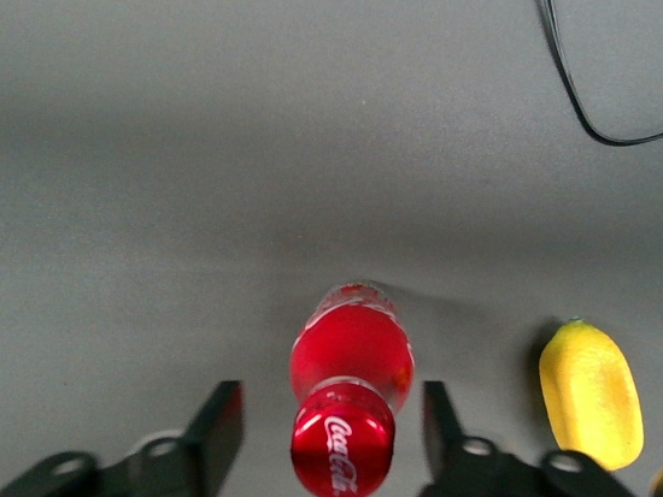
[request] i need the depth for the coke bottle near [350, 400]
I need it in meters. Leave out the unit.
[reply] 0.120
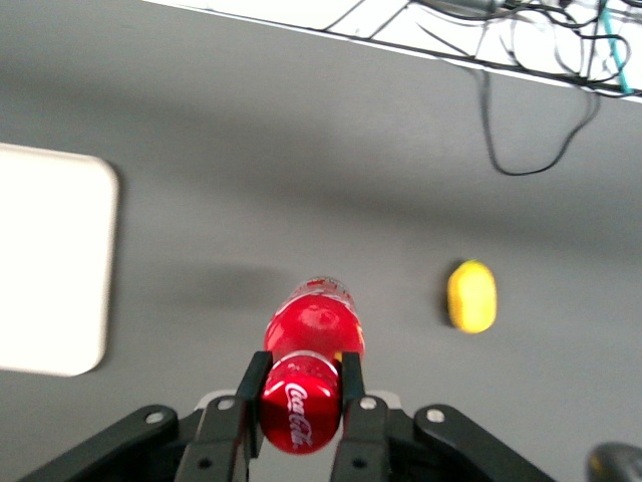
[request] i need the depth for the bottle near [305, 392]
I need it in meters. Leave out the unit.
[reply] 0.116
